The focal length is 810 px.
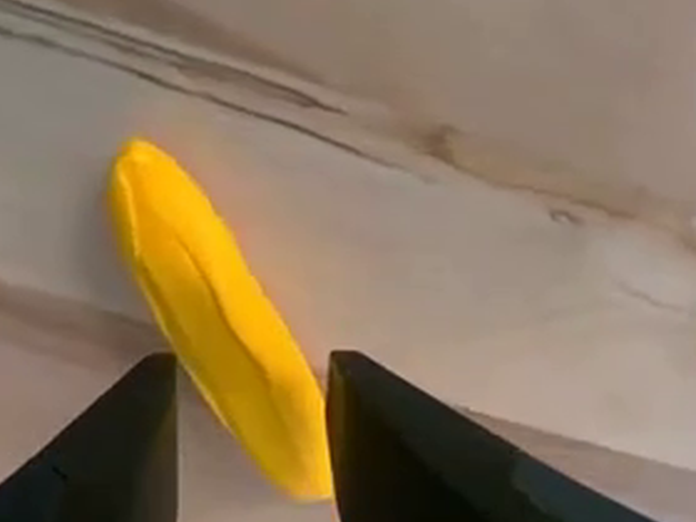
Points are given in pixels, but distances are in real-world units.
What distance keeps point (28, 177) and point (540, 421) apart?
0.091 metres

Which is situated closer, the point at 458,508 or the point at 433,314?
the point at 458,508

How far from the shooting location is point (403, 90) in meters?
0.106

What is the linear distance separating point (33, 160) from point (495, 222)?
0.212 ft

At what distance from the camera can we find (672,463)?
0.151 metres

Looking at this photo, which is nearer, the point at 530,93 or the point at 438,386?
the point at 530,93

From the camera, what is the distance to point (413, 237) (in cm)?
11.9

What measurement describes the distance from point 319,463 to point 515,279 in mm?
41

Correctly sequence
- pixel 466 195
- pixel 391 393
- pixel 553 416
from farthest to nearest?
1. pixel 553 416
2. pixel 466 195
3. pixel 391 393

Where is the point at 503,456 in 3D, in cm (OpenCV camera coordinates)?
(1.4, 1.8, 7.9)

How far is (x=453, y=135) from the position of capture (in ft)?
0.362

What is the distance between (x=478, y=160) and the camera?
0.113 m

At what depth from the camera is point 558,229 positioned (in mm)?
121

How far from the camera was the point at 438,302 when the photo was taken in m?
0.126

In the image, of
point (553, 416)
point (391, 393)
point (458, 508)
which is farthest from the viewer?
point (553, 416)

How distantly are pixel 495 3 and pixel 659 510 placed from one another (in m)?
0.101

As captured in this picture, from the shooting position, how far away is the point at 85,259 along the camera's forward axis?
11.4cm

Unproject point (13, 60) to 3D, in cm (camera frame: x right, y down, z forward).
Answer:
(-4.2, -2.6, 9.7)

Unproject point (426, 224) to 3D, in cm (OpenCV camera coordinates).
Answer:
(1.0, -0.5, 11.8)

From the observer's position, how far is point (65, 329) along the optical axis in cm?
12.1

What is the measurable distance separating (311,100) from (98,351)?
53 millimetres

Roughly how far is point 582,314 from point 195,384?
5.9 cm
